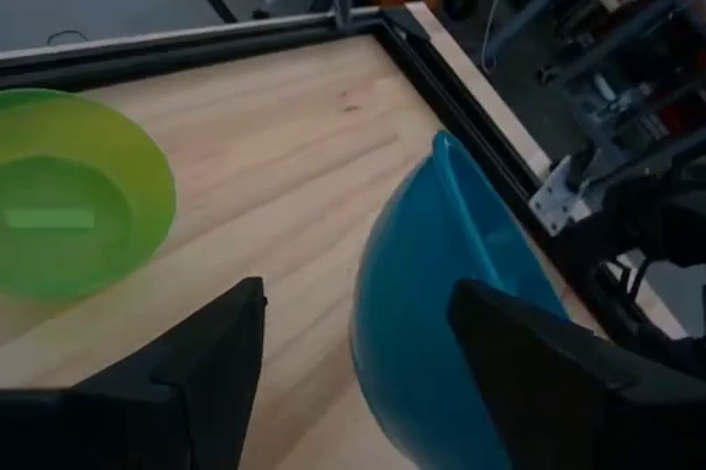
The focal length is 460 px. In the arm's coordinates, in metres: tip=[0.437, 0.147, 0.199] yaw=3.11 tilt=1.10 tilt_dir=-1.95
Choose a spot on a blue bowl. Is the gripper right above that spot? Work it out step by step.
Blue bowl: pixel (430, 318)
Where the gripper would land: (154, 438)
Gap right in the image ≈ 0.024 m
Gap up in the image ≈ 0.003 m
Image right, in the arm's axes = (cos(yaw), sin(yaw)) = (cos(3.11), sin(3.11)) = (-1.000, 0.032)
Image up, in the arm's axes = (-sin(yaw), cos(yaw)) = (-0.032, -1.000)
Move = gap right · image right + gap up · image up = 0.024 · (-1.000, 0.032) + 0.003 · (-0.032, -1.000) = (-0.024, -0.002) m
New position = tip + move = (0.437, 0.147) + (-0.024, -0.002) = (0.413, 0.145) m
Length of the move = √((-0.024)² + (-0.002)²) = 0.024 m
Lined up (within 0.02 m)? 0.024 ≥ 0.02, so no
